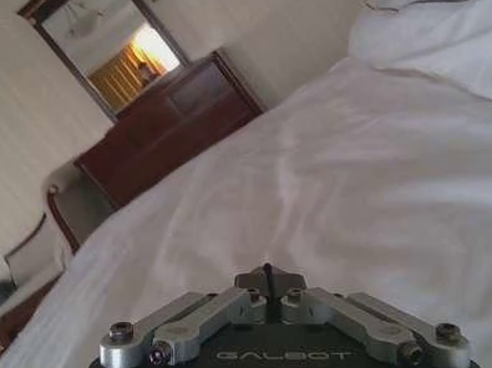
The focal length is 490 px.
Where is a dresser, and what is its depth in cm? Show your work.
Location: (189, 110)
Edges: (89, 176), (238, 77)
Size in pixels = √((238 − 89)² + (176 − 77)²) = 179 px
Physical size ≈ 117.3 cm
Distance = focal length × physical size / size in pixels = 490 × 117.3 / 179 = 321.1 cm
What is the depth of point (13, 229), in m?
3.805
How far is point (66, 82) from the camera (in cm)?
348.8
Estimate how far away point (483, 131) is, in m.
0.490
